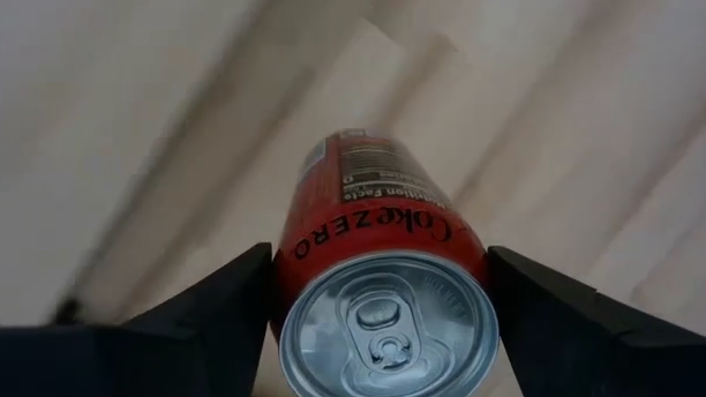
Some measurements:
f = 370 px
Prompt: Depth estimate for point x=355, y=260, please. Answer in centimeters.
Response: 8.0 cm.

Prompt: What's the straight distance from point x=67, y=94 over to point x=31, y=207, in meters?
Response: 0.072 m.

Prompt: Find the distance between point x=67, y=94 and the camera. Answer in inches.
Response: 8.4 in.

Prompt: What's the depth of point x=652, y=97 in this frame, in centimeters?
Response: 29.6 cm.

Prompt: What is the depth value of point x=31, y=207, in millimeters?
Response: 222 mm.

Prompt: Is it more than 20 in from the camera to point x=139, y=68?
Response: No.

